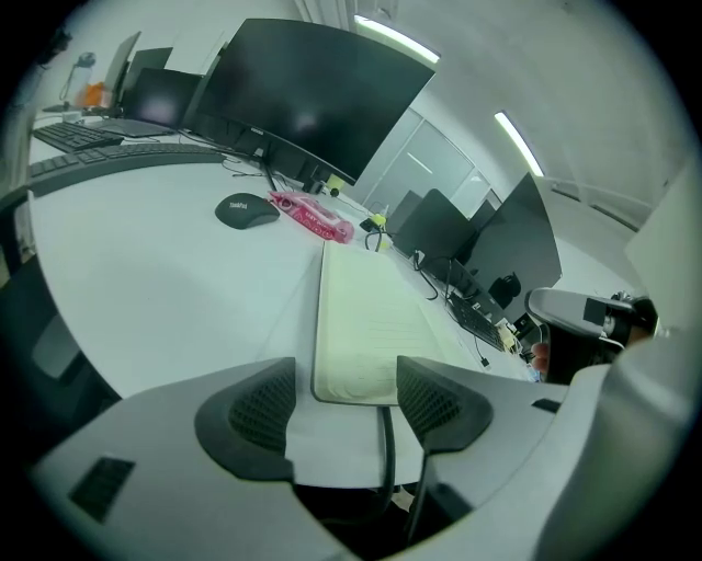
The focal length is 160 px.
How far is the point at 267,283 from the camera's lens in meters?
0.152

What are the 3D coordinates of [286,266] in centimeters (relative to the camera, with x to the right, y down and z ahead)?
(-7.3, -1.2, 18.6)

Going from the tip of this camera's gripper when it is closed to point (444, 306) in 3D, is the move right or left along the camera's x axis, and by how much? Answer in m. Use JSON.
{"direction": "right", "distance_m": 0.276}

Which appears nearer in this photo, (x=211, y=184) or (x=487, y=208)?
(x=211, y=184)

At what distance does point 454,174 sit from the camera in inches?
97.97

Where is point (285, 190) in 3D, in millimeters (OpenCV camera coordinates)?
(-181, -244, 421)

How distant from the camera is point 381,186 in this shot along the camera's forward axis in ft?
8.870

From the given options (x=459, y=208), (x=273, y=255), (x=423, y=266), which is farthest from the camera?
(x=459, y=208)

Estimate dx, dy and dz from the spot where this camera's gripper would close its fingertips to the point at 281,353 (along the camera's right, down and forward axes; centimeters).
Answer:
(-5.8, 0.3, 0.0)

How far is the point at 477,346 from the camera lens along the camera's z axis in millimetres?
385

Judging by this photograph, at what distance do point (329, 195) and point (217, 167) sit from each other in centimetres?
50.3

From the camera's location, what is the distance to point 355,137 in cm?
32.4

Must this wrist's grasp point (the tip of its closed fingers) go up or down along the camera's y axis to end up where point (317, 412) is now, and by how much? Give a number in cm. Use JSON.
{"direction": "down", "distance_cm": 3.6}

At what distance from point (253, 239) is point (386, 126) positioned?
37.9 cm

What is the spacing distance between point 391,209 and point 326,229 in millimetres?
2954

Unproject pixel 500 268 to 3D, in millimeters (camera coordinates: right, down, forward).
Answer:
(519, -27, 461)

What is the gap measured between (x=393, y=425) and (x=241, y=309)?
0.153 metres

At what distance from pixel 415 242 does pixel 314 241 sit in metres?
0.418

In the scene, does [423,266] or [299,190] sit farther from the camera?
[423,266]

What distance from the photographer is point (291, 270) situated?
0.186 m

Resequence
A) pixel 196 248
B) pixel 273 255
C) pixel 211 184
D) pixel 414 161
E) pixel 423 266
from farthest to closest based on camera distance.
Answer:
pixel 414 161 → pixel 423 266 → pixel 211 184 → pixel 273 255 → pixel 196 248

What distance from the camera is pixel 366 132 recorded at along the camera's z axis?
31.4 cm

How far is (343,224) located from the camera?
0.348 m

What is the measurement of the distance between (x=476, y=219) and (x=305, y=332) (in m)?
0.918

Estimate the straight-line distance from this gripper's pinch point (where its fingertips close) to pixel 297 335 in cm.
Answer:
5.5

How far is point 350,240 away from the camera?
1.279ft

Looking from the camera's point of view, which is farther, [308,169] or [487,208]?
[487,208]
